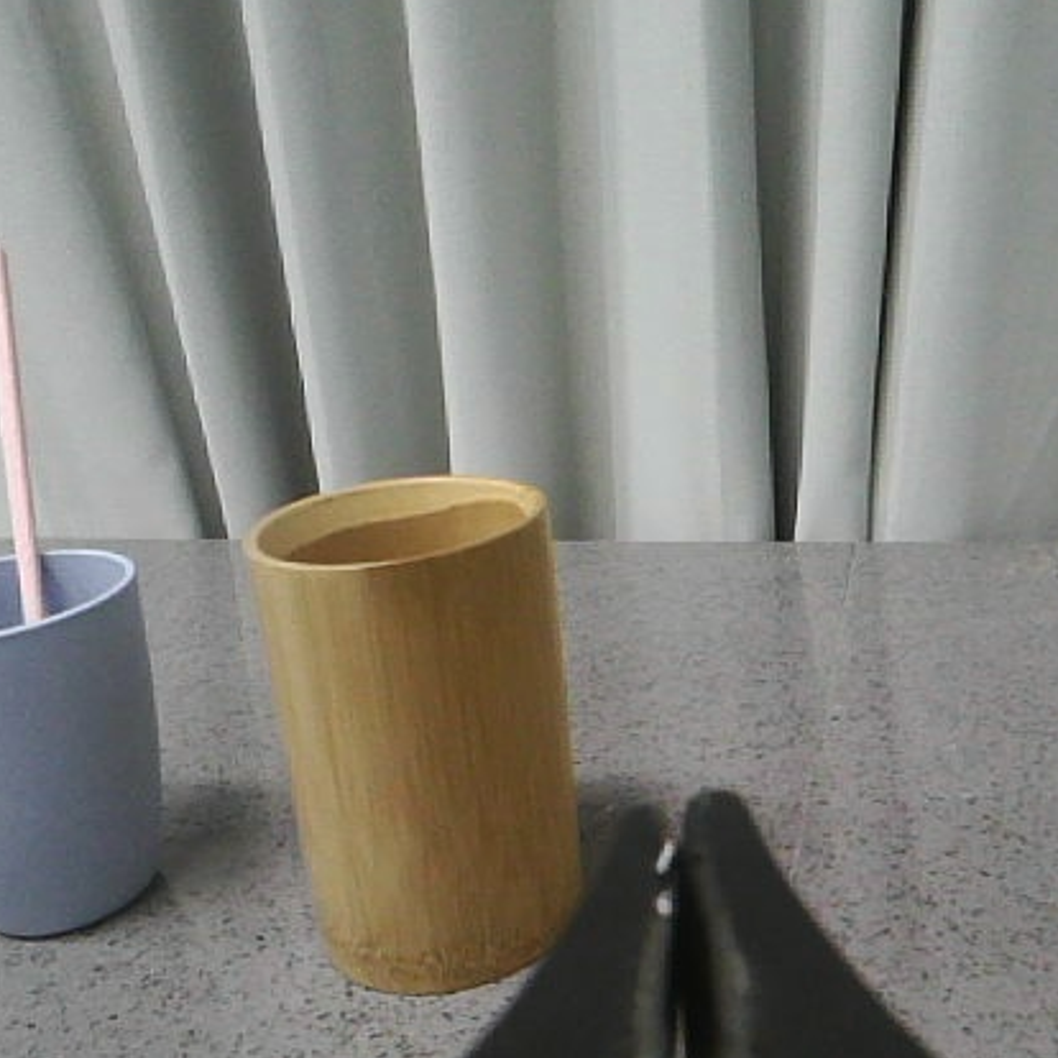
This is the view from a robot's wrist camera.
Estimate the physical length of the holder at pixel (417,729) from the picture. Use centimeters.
Around 14.9 cm.
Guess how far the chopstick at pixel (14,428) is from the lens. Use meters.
Around 0.403 m.
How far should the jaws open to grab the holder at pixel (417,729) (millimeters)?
Around 76 mm.
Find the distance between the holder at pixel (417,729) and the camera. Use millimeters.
Around 323 mm.
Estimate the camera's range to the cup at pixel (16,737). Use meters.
Around 0.356 m.
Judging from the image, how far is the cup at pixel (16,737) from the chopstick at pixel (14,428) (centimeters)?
Around 10.5 cm.
